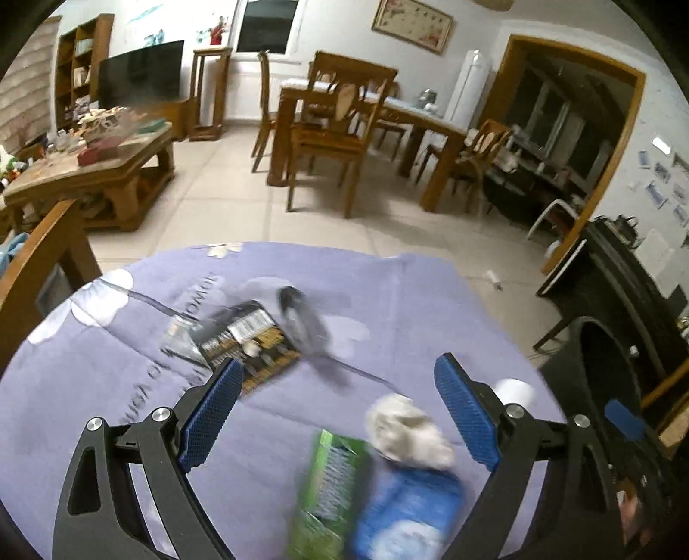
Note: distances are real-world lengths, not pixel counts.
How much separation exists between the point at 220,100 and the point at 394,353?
3.231 meters

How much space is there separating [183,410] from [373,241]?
1.625 meters

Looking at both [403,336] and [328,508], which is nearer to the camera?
[328,508]

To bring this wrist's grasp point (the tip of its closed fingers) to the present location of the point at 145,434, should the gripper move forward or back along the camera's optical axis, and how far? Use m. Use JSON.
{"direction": "back", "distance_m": 0.077}

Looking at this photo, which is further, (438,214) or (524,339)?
(438,214)

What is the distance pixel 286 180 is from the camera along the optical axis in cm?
185.1

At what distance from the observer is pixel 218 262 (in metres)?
0.223

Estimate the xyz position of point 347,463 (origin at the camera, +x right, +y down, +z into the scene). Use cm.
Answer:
(0.5, 9.6, 12.3)

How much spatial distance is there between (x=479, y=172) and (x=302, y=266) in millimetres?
2717

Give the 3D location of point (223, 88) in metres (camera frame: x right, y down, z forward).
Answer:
(-1.281, -2.223, 2.137)

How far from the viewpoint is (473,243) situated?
79.76 inches

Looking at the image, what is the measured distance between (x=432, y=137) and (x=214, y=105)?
8.244ft

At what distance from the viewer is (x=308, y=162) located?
226.5 cm

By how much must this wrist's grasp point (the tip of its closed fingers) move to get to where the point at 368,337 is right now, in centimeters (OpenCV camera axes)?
(2.4, 0.4, 8.0)

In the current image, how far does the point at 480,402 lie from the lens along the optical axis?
7.2 cm

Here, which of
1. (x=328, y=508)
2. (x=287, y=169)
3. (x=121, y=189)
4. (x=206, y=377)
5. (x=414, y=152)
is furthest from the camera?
(x=414, y=152)

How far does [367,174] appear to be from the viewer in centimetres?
242.8

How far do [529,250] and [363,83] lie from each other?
2432 millimetres

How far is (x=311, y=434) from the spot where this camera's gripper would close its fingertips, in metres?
0.063

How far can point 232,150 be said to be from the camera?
7.298ft

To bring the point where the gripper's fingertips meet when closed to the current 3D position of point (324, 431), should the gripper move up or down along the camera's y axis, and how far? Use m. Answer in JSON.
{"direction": "down", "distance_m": 0.049}

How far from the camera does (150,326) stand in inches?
6.54

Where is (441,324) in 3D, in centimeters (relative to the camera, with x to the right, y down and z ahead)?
(9.8, 3.4, 24.1)

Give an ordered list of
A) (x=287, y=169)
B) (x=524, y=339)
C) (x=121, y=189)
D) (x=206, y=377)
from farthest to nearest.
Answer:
(x=287, y=169) → (x=524, y=339) → (x=121, y=189) → (x=206, y=377)

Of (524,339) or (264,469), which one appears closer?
(264,469)

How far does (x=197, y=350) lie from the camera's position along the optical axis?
0.549 feet

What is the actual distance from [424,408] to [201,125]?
345.5 cm
